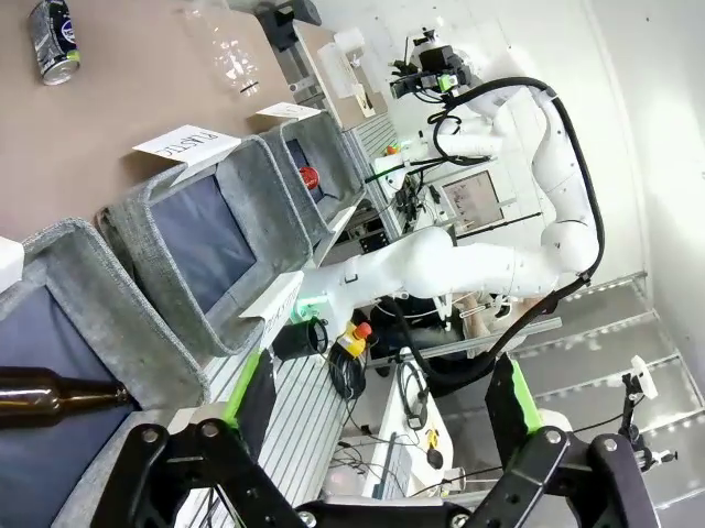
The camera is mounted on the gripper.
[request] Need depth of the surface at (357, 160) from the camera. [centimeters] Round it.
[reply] 192 centimeters.
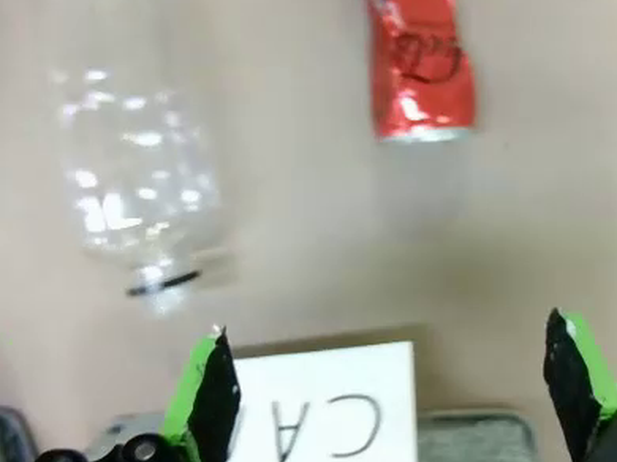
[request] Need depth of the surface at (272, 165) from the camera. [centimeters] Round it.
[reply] 32 centimeters.
